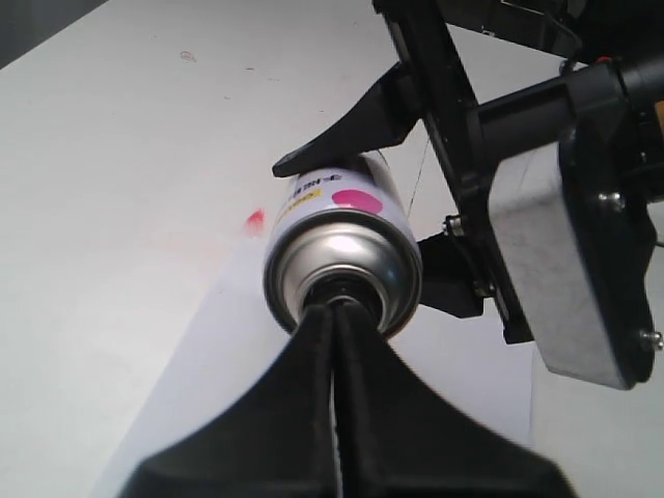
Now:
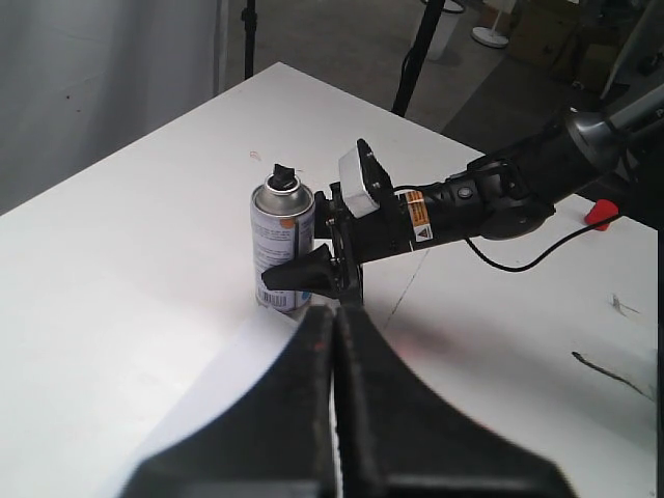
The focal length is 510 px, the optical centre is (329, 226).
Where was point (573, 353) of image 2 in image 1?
hidden
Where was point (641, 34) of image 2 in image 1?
out of view
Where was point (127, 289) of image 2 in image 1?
[49, 256]
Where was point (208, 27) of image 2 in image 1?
out of view
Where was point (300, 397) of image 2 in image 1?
on the gripper
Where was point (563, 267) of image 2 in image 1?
hidden
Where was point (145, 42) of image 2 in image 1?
out of view
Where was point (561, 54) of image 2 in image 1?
out of view
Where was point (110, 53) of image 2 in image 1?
out of view
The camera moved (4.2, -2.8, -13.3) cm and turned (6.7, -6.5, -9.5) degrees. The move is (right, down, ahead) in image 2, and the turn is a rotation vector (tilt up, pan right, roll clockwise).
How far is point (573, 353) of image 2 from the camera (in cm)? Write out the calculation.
In image 1: hidden, so can't triangulate
Depth ≈ 57.9 cm
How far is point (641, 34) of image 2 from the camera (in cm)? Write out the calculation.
In image 1: out of view, so can't triangulate
Depth ≈ 332.6 cm
